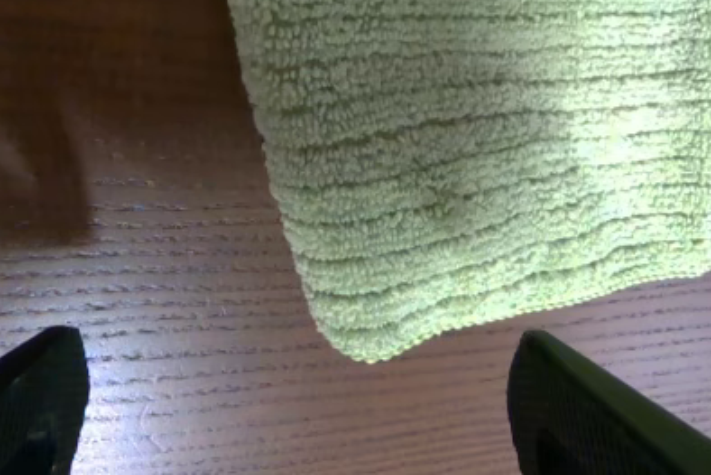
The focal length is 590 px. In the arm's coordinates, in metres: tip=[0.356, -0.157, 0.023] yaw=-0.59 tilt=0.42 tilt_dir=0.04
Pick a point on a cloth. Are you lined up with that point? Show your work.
Cloth: pixel (551, 42)
Going straight down, the gripper lands at: (236, 277)
Offset right in the image ~ 0.075 m
Offset up in the image ~ 0.050 m
Image right, in the arm's axes = (cos(yaw), sin(yaw)) = (cos(-0.59), sin(-0.59)) = (0.831, -0.556)
Image up, in the arm's axes = (-sin(yaw), cos(yaw)) = (0.556, 0.831)
Move = offset right * image right + offset up * image up = 0.075 * (0.831, -0.556) + 0.050 * (0.556, 0.831) = (0.090, 0.000) m
New position = tip + move = (0.356, -0.157) + (0.090, 0.000) = (0.446, -0.157) m
Distance to move = sqrt(0.090**2 + 0.000**2) = 0.090 m
Lined up (within 0.02 m)? 0.090 >= 0.02, so no
